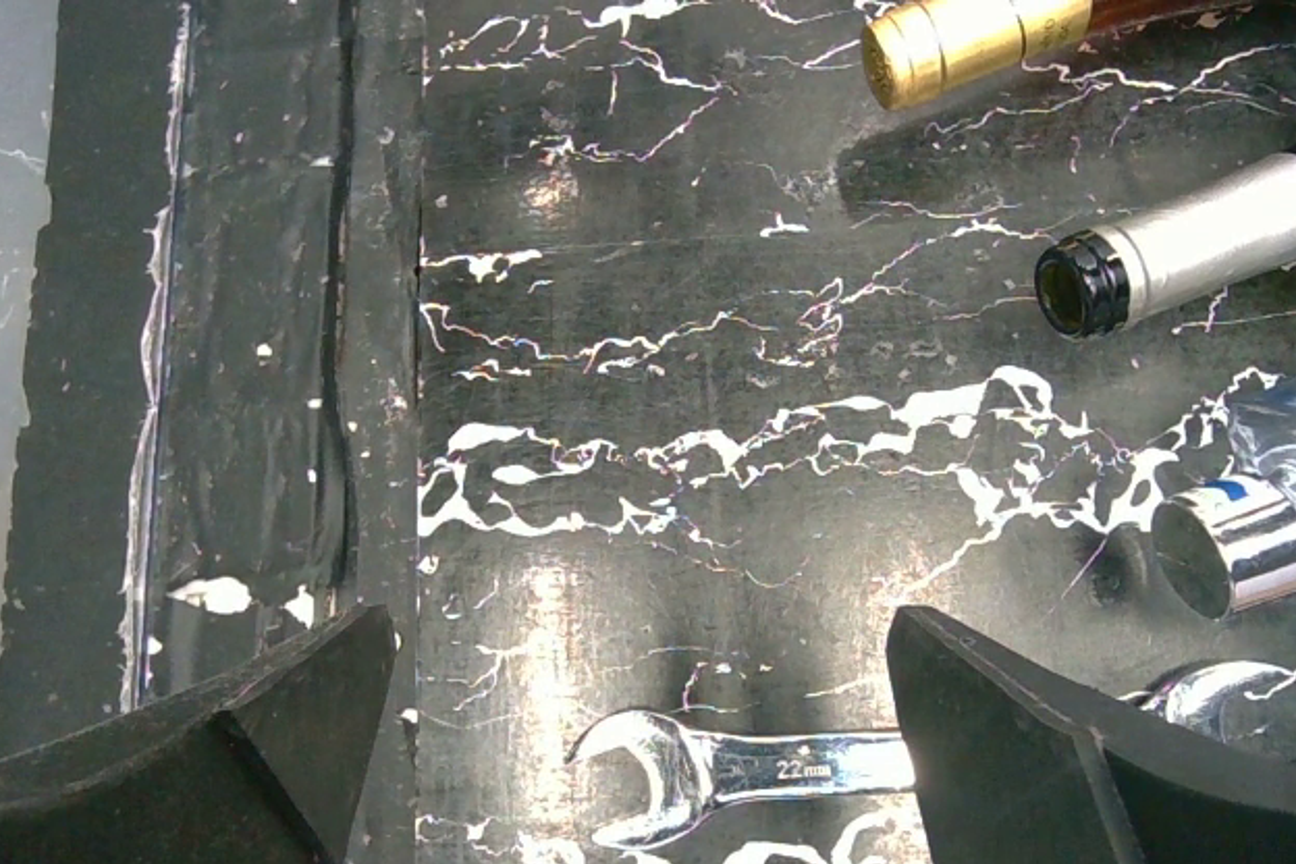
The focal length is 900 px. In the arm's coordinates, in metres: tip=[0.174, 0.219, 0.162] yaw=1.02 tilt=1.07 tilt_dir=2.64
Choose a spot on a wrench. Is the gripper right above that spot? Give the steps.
Wrench: at (711, 769)
Where the gripper would land: (684, 653)
Offset right in the image ≈ 0.008 m
Offset up in the image ≈ -0.037 m
Image right, in the arm's axes = (cos(yaw), sin(yaw)) = (cos(1.02), sin(1.02)) = (0.523, 0.852)
Image up, in the arm's axes = (-sin(yaw), cos(yaw)) = (-0.852, 0.523)
Move = offset right × image right + offset up × image up = 0.008 × (0.523, 0.852) + (-0.037) × (-0.852, 0.523) = (0.036, -0.013) m
Goal = tip + move = (0.174, 0.219) + (0.036, -0.013) = (0.210, 0.206) m
Distance to move = √(0.036² + (-0.013)²) = 0.038 m
Lined up (within 0.02 m)? 0.038 ≥ 0.02, so no
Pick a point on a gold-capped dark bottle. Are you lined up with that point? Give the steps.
Gold-capped dark bottle: at (937, 42)
Where the gripper would land: (684, 653)
Offset right in the image ≈ 0.082 m
Offset up in the image ≈ 0.178 m
Image right, in the arm's axes = (cos(yaw), sin(yaw)) = (cos(1.02), sin(1.02)) = (0.523, 0.852)
Image up, in the arm's axes = (-sin(yaw), cos(yaw)) = (-0.852, 0.523)
Move = offset right × image right + offset up × image up = 0.082 × (0.523, 0.852) + 0.178 × (-0.852, 0.523) = (-0.109, 0.163) m
Goal = tip + move = (0.174, 0.219) + (-0.109, 0.163) = (0.065, 0.382) m
Distance to move = √((-0.109)² + 0.163²) = 0.196 m
Lined up (within 0.02 m)? 0.196 ≥ 0.02, so no
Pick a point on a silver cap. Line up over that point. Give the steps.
Silver cap: at (1232, 528)
Where the gripper would land: (684, 653)
Offset right in the image ≈ 0.139 m
Offset up in the image ≈ 0.026 m
Image right, in the arm's axes = (cos(yaw), sin(yaw)) = (cos(1.02), sin(1.02)) = (0.523, 0.852)
Image up, in the arm's axes = (-sin(yaw), cos(yaw)) = (-0.852, 0.523)
Move = offset right × image right + offset up × image up = 0.139 × (0.523, 0.852) + 0.026 × (-0.852, 0.523) = (0.051, 0.132) m
Goal = tip + move = (0.174, 0.219) + (0.051, 0.132) = (0.225, 0.351) m
Distance to move = √(0.051² + 0.132²) = 0.142 m
Lined up before moving (within 0.02 m)? 0.142 ≥ 0.02, so no
